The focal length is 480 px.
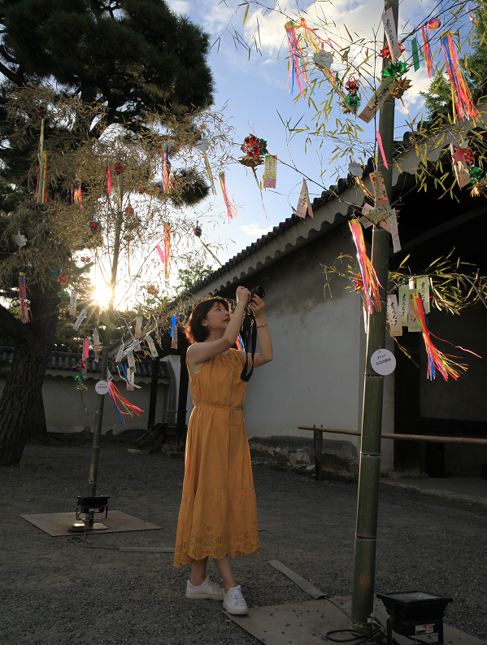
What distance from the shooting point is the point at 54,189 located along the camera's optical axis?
6.79m

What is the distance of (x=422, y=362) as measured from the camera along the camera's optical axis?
6.49 metres

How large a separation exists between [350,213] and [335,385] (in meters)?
2.24

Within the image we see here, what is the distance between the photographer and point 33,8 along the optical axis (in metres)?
5.72

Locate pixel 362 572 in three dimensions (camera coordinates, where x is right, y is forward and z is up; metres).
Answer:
(0.46, 1.85, -0.96)

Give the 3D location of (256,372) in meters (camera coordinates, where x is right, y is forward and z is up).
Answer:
(0.23, 8.64, -0.91)

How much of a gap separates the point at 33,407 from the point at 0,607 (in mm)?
5205

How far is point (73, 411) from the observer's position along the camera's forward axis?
48.0 ft

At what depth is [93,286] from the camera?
14.1 feet

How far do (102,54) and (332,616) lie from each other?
6449 millimetres

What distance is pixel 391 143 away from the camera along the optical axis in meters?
2.07

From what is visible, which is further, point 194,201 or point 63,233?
point 194,201

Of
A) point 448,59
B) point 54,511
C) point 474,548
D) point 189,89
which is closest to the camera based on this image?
point 448,59

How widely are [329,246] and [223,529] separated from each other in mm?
5039

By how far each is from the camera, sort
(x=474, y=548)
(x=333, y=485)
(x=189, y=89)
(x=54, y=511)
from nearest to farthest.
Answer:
(x=474, y=548) → (x=54, y=511) → (x=333, y=485) → (x=189, y=89)

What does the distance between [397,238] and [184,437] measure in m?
9.67

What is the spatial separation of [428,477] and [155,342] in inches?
273

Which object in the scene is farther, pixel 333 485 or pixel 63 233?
pixel 333 485

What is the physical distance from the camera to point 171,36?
671 centimetres

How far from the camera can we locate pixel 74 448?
11.2 m

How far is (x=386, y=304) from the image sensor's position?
2.02 metres

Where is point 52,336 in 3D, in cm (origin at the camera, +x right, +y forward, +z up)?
(-280, 704, -20)
